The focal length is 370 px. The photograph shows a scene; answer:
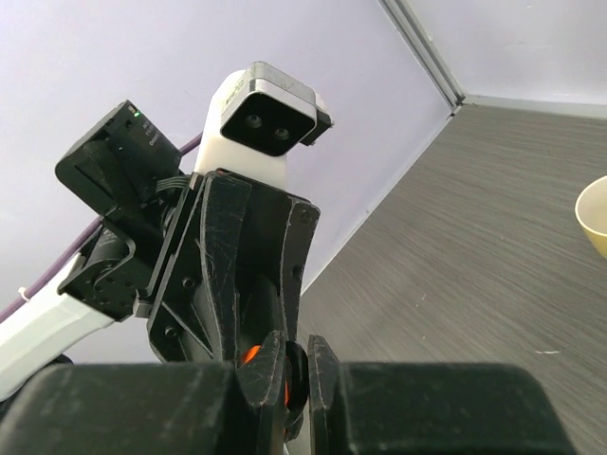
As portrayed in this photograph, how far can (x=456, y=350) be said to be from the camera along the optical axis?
46.8cm

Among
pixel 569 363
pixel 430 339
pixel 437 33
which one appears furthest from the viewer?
pixel 437 33

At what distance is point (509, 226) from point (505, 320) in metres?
0.127

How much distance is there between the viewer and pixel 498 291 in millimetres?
463

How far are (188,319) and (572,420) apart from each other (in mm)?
400

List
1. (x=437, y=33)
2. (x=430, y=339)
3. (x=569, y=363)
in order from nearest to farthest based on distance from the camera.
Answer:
(x=569, y=363) → (x=430, y=339) → (x=437, y=33)

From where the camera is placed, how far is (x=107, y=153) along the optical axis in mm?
228

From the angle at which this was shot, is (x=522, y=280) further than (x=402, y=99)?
No

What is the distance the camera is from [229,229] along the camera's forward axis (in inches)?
6.89

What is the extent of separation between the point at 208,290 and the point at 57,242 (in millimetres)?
635

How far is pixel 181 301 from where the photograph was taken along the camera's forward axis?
0.179m

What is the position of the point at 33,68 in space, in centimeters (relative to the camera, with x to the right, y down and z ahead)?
(-40.5, -23.7, 54.9)

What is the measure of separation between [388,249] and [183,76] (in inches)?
17.86

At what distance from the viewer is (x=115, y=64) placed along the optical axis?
585mm

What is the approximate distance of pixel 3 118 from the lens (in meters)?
0.557

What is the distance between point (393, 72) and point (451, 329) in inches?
20.46

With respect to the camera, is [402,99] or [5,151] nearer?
[5,151]

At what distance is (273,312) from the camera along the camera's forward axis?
7.19 inches

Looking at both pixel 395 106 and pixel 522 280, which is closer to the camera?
pixel 522 280

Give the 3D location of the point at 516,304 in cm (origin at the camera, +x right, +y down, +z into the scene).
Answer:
(25.5, 9.4, 44.4)

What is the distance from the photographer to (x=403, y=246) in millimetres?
591

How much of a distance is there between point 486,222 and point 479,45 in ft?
1.069

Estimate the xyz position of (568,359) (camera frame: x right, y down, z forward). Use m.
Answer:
(0.278, 0.140, 0.387)
